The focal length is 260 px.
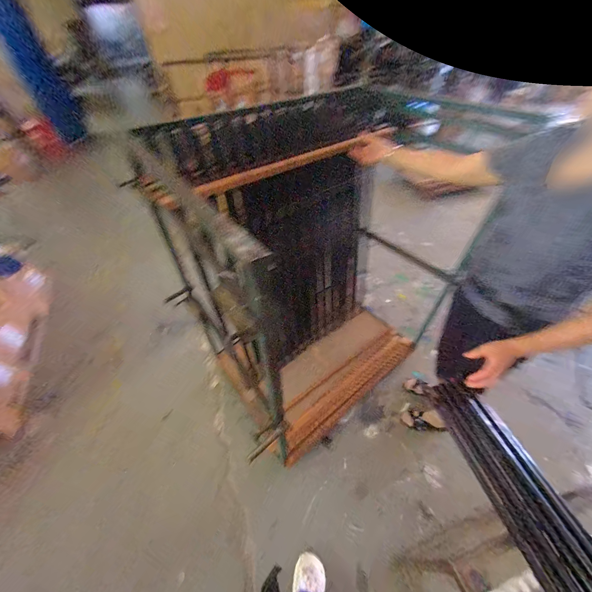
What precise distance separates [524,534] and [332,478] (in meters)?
0.703

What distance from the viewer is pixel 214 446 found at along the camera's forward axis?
130.0 centimetres

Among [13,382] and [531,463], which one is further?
[13,382]

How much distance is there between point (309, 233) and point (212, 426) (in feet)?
3.620

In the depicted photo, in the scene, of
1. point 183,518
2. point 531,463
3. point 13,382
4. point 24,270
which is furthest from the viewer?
point 24,270

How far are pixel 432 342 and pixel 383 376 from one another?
0.294 m

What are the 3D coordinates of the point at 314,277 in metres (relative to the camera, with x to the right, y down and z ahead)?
(0.103, -0.101, 1.420)

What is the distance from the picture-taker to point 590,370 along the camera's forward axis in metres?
1.488

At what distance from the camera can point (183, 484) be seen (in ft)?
4.000

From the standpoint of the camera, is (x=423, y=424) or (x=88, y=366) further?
(x=88, y=366)

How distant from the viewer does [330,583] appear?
972 mm

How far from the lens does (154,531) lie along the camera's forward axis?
1.113 meters

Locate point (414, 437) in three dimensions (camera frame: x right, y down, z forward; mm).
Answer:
(559, 670, 1232)

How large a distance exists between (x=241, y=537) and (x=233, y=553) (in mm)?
55

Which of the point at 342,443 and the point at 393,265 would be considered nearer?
the point at 342,443

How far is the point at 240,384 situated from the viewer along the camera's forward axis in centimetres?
143.9

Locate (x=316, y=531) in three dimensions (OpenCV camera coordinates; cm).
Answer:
(8.4, 97.6, 107.8)

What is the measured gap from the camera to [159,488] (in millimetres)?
1226

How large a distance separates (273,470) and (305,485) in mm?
157

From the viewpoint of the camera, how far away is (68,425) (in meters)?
1.414

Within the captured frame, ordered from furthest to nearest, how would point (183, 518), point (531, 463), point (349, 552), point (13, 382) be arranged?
point (13, 382) > point (183, 518) > point (349, 552) > point (531, 463)

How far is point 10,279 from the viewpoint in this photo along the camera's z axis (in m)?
1.512

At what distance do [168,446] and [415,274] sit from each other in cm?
188.6
